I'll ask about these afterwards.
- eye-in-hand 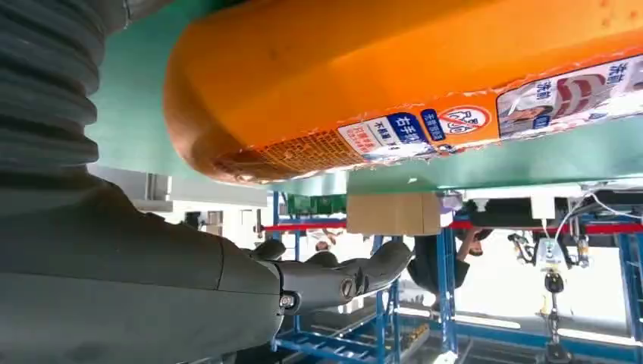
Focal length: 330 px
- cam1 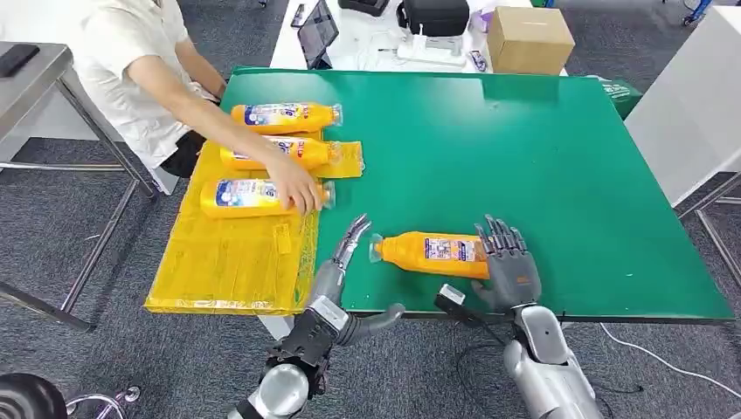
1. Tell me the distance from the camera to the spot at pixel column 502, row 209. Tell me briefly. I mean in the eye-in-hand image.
About 86.5 cm.
